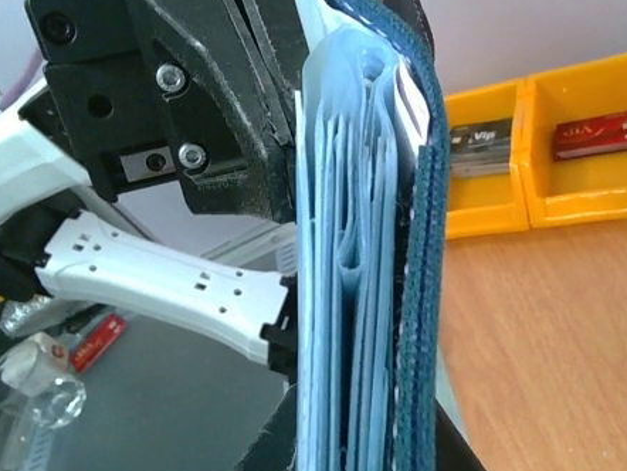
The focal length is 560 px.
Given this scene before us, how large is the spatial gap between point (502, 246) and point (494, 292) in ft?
0.188

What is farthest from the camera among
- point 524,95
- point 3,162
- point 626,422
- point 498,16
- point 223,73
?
point 498,16

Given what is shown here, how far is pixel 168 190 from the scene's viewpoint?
0.741 meters

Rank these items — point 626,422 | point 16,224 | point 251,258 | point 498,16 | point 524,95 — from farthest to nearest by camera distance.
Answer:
point 251,258, point 498,16, point 524,95, point 16,224, point 626,422

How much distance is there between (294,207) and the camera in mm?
99

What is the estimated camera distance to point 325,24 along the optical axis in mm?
72

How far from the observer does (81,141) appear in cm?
16.2

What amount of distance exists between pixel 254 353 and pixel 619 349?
0.969ft

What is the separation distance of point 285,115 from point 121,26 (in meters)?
0.071

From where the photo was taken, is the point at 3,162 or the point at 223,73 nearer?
the point at 223,73

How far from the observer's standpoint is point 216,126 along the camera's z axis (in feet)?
0.480

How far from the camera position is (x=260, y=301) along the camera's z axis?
0.445 m

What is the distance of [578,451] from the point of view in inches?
16.10

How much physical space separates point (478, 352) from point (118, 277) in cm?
31.8

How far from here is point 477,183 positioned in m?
0.633

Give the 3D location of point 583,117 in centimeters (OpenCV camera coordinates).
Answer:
(30.0, -13.1, 59.2)

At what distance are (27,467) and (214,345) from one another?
0.280 metres

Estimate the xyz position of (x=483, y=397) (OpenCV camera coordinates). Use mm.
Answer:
(147, 140, 476)

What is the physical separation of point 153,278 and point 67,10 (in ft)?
1.086

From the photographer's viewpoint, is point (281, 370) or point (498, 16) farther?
point (498, 16)

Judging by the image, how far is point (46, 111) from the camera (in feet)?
0.964

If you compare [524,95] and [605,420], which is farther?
[524,95]

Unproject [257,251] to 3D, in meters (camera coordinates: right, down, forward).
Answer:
(-0.074, 0.022, 0.763)
